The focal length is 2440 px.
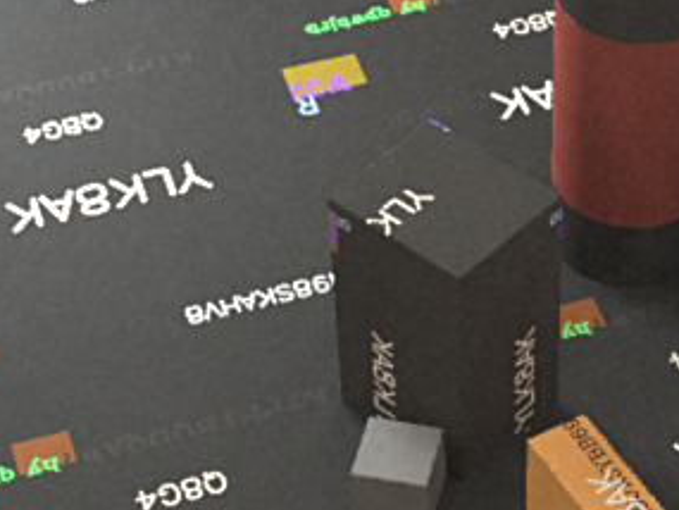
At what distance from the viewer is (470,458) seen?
3.481 feet

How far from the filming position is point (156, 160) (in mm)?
1226

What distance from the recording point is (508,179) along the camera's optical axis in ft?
3.337

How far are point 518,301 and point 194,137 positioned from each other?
271mm

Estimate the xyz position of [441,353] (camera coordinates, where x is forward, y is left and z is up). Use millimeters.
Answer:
(1019, -43, -41)

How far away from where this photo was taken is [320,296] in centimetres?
115.4

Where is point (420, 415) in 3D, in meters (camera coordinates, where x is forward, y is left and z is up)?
(1.061, -0.035, -0.070)

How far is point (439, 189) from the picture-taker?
1.015 metres

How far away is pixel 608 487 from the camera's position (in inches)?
38.29

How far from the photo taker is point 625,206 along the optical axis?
1111 millimetres

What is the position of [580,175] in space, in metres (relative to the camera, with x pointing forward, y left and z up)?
(1.112, -0.110, 0.037)

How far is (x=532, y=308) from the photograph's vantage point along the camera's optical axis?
103.8cm

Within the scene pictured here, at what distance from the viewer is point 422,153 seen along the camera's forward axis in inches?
40.58
